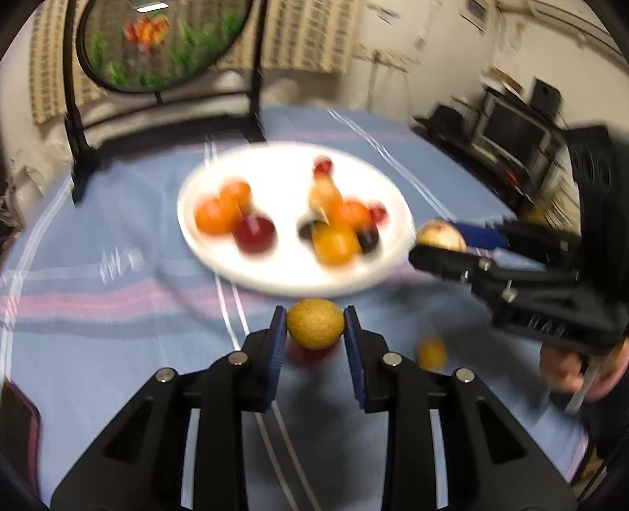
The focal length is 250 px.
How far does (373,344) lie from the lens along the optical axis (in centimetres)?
8.9

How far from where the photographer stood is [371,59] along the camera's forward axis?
86.9 centimetres

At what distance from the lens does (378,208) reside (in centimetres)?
25.7

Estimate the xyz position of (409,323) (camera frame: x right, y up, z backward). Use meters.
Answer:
(0.083, -0.060, -0.199)

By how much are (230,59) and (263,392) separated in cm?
106.5

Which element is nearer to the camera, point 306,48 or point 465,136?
point 306,48

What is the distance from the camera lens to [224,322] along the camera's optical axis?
7.05 inches

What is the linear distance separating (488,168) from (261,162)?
3.337ft

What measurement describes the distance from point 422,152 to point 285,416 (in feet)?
1.747

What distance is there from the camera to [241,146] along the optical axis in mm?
393

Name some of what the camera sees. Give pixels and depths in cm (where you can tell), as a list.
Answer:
- small yellow fruit [315, 323]: 10.7 cm
- white plate [274, 276]
- black stand [163, 41]

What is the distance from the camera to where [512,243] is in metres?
0.133

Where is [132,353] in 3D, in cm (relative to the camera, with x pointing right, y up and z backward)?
(-14.3, -7.8, -14.1)

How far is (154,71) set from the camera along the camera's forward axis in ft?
0.782

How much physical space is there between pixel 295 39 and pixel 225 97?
0.634 m

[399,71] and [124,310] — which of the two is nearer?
[124,310]

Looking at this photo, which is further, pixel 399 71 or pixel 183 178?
pixel 399 71

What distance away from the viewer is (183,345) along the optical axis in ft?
0.507
